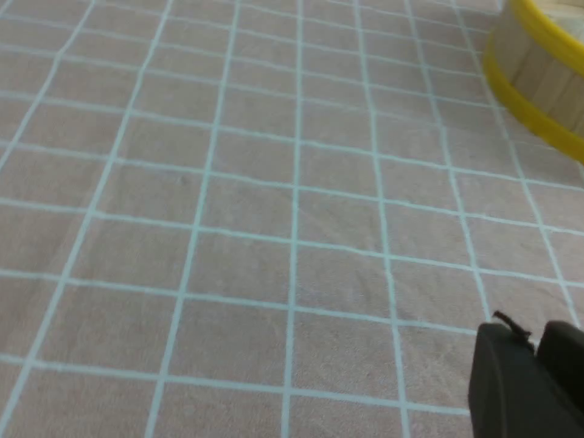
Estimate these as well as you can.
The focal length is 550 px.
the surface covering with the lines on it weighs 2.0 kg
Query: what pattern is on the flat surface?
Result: a grid of light blue lines
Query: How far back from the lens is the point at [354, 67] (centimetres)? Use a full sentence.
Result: In camera coordinates, the point at [354, 67] has a depth of 40 cm.
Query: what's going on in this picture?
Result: a close view of a greyish surface with a light blue grid, with part of a round yellow-edged object at the top right and a dark gripper part at the bottom right.
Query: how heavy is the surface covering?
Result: it weighs 2.0 kg.
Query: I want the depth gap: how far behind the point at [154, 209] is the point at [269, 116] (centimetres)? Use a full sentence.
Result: The range offset of the point at [269, 116] beyond the point at [154, 209] is 7 cm.
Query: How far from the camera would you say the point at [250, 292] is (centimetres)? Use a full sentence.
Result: The camera sees the point at [250, 292] at a depth of 25 cm.
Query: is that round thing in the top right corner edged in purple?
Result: no, its edge is yellow.
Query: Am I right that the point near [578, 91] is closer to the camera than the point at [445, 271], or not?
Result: no
